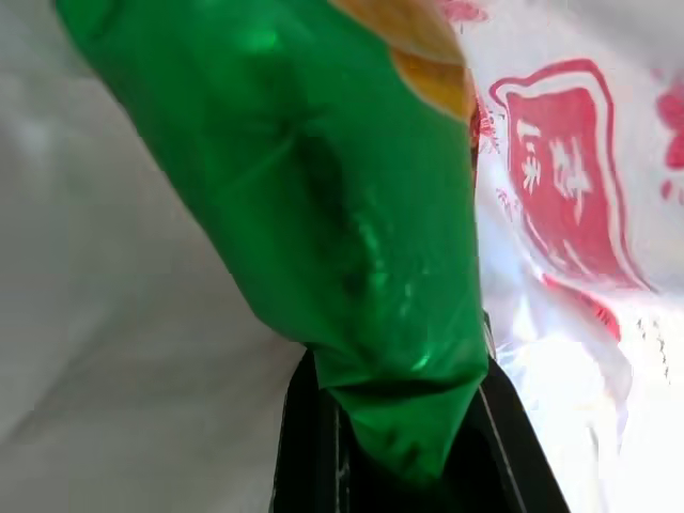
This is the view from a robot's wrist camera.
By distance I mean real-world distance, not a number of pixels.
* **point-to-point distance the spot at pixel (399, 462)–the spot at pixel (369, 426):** 7mm
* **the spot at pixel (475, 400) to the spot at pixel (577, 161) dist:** 150mm
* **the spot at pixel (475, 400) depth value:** 63mm
